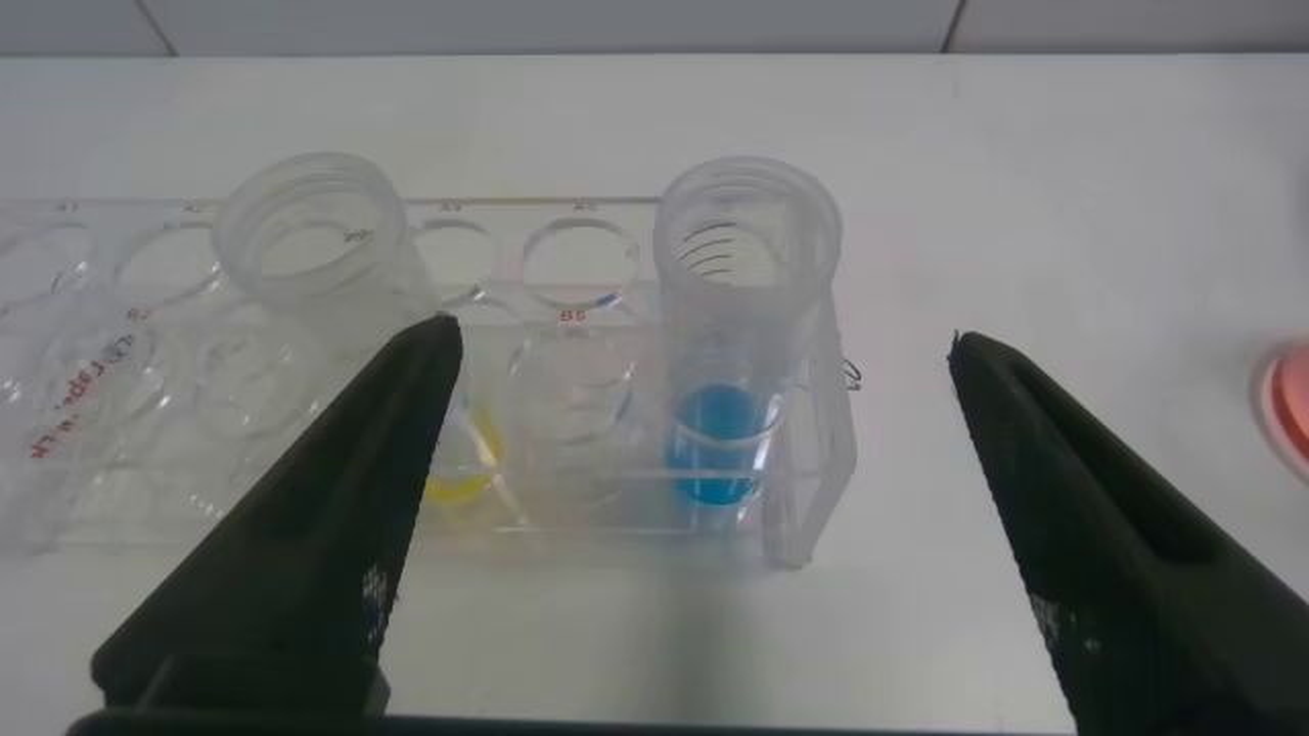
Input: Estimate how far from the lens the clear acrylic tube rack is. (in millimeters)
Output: 221 millimetres
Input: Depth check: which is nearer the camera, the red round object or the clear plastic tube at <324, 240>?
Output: the clear plastic tube
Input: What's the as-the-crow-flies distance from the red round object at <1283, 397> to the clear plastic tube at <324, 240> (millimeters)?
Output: 294 millimetres
